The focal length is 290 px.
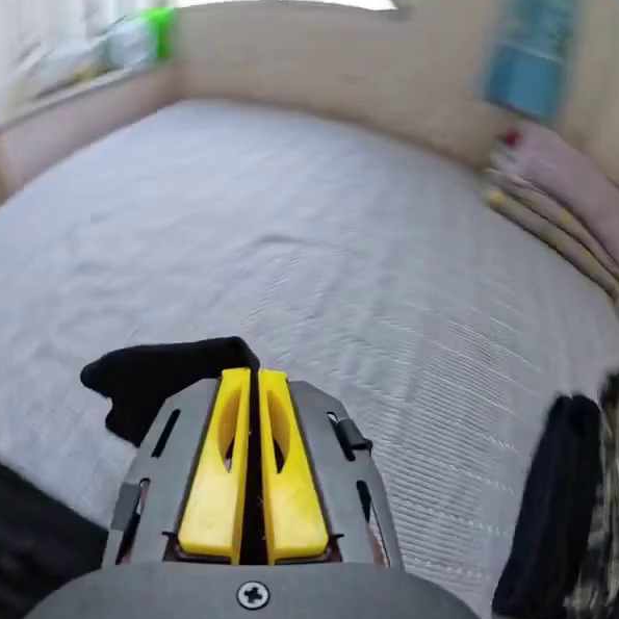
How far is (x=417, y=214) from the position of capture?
0.754 metres

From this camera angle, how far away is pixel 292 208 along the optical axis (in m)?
0.660

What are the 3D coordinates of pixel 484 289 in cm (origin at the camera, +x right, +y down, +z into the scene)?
(39.1, -5.7, 60.4)

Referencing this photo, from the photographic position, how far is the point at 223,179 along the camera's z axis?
0.717 meters

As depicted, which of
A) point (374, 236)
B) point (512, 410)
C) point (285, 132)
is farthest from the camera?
point (285, 132)

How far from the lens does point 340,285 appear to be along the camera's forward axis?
1.696 ft

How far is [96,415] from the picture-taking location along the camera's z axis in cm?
28.9

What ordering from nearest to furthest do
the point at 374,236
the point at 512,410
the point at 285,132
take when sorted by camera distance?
the point at 512,410 → the point at 374,236 → the point at 285,132

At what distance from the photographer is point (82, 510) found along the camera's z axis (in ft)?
0.686

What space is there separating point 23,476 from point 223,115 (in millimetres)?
1435

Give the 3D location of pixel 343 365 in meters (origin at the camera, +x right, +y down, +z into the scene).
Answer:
(0.050, 0.078, 0.410)

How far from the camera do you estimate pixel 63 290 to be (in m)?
0.410

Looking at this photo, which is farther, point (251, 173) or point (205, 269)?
point (251, 173)

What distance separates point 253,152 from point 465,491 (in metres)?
0.992

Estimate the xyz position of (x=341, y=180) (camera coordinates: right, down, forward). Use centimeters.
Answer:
(9.9, -36.6, 80.5)

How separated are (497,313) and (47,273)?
92.6cm

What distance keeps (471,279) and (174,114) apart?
4.562 feet

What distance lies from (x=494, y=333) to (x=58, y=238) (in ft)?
3.101

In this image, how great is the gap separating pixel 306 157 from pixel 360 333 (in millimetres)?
679

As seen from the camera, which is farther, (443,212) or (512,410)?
(443,212)

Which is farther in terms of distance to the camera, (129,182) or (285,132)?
(285,132)

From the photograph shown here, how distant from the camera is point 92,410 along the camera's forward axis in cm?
29.1

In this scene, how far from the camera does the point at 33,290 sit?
0.398 meters
